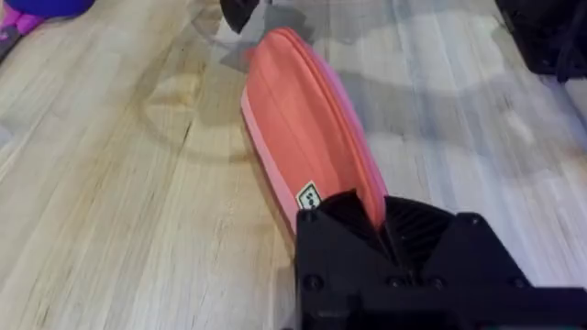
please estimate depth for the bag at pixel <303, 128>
21.9 cm
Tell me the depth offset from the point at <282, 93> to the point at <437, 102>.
12.9 cm
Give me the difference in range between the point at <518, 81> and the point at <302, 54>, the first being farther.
16.5 cm
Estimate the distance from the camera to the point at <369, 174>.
18.4 cm
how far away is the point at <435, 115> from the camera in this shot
34.8 cm
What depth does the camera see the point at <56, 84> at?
33.7 cm
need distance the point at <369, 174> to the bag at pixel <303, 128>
5.8 cm
